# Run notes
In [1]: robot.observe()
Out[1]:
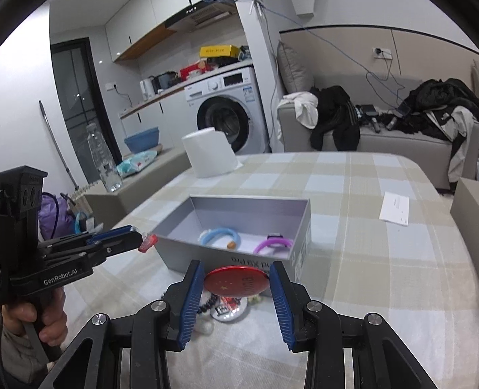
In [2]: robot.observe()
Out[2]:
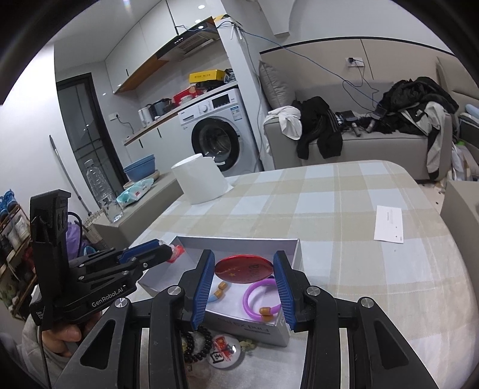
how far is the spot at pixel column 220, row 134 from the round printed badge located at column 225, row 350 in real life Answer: 149.5 cm
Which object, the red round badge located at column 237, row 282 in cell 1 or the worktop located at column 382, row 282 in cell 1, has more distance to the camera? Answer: the worktop
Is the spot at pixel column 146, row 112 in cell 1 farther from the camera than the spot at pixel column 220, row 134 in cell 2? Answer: yep
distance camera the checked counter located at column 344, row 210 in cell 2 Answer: 29.1 cm
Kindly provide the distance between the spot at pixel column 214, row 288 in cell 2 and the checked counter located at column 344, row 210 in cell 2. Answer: 24.9 cm
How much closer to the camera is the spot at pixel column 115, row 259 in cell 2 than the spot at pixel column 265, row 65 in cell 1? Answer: 101.5 cm
